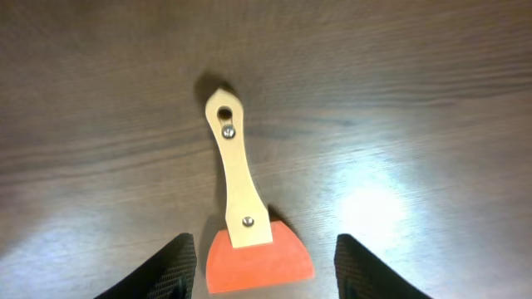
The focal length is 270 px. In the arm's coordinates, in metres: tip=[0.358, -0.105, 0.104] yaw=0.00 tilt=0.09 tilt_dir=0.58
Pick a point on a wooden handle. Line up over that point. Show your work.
Wooden handle: pixel (224, 110)
Spot straight below the gripper: (252, 137)
Error right in the picture ≈ -0.020 m
Error up in the picture ≈ 0.023 m
Picture right, in the arm's axes = (cos(yaw), sin(yaw)) = (cos(0.00), sin(0.00)) = (1.000, 0.000)
Picture up, in the arm's axes = (-sin(yaw), cos(yaw)) = (0.000, 1.000)
Move = error right × picture right + error up × picture up = -0.020 × (1.000, 0.000) + 0.023 × (0.000, 1.000) = (-0.020, 0.023) m
New position = tip + move = (0.358, -0.105) + (-0.020, 0.023) = (0.338, -0.082) m
Distance to move = √((-0.020)² + 0.023²) = 0.030 m
Already lined up (within 0.02 m)? 0.030 ≥ 0.02, so no
